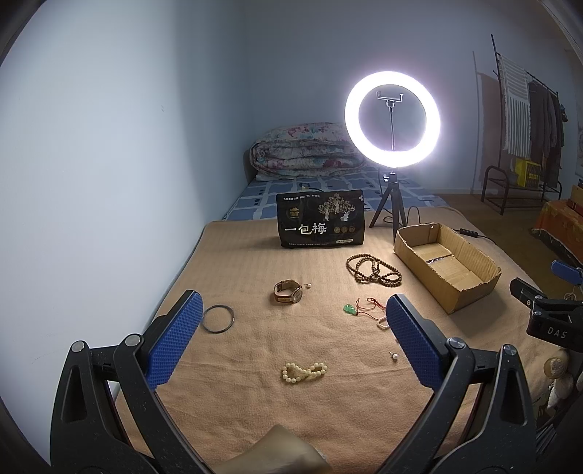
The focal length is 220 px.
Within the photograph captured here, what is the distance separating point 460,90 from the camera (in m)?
1.368

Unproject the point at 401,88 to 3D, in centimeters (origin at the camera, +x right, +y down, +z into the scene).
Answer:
(28.2, -36.7, 44.6)

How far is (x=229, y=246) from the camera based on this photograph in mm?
659

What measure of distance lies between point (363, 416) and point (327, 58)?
6.187ft

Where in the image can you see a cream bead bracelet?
(304,371)

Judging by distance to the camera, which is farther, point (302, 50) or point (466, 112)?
point (466, 112)

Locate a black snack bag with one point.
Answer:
(321, 224)

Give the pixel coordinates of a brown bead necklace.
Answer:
(374,270)

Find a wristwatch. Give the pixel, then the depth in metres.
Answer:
(288,292), 0.471 metres

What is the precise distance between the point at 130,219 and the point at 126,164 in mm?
120

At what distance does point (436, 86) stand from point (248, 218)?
6.548ft

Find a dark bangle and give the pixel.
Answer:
[218,318]

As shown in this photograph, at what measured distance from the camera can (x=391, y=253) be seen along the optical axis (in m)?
0.561

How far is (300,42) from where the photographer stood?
1239 millimetres

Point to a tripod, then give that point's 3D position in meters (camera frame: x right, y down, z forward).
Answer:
(393,200), at (0.288, -0.084, 0.589)

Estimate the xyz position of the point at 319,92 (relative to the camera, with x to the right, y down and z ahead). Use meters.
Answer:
(0.202, -1.015, 1.430)

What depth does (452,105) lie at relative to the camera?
4.791 feet

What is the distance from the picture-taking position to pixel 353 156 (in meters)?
1.310

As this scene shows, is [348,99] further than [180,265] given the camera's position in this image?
No

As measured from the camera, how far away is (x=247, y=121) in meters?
1.364

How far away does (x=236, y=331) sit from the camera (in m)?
0.381

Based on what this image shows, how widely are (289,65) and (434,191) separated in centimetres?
174.9

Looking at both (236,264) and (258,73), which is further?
(258,73)
